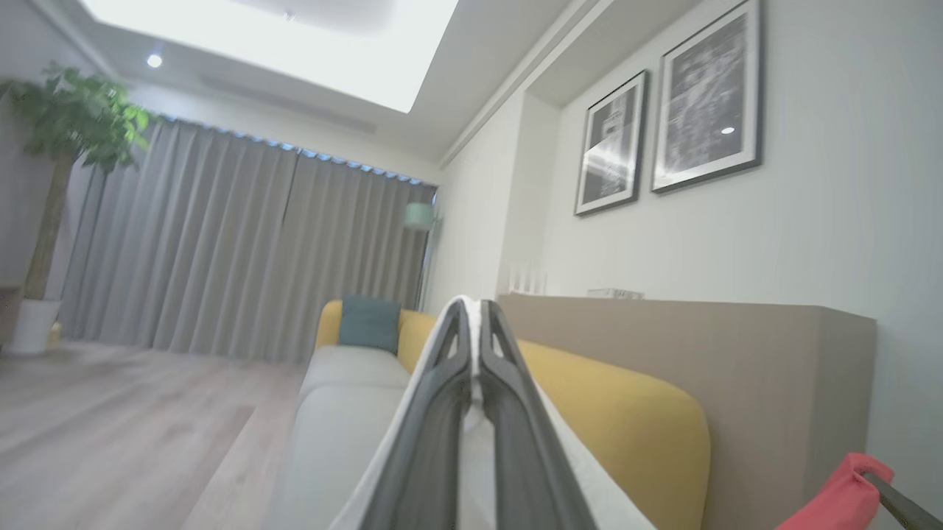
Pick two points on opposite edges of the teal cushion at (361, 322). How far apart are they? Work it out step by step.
Real size ≈ 43.0 cm
Endpoints: (341, 319), (397, 328)
Size in the image = √((397 − 341)² + (328 − 319)²) = 57 px
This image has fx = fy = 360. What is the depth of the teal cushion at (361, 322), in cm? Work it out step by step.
Distance from the camera = focal length × real size ÷ size in the image = 360 × 43.0 ÷ 57 = 271.6 cm
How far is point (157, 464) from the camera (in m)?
1.315
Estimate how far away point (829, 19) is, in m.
0.930
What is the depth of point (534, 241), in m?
2.207
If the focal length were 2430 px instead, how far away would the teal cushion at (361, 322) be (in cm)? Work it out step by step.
Distance from the camera = focal length × real size ÷ size in the image = 2430 × 43.0 ÷ 57 = 1833.2 cm
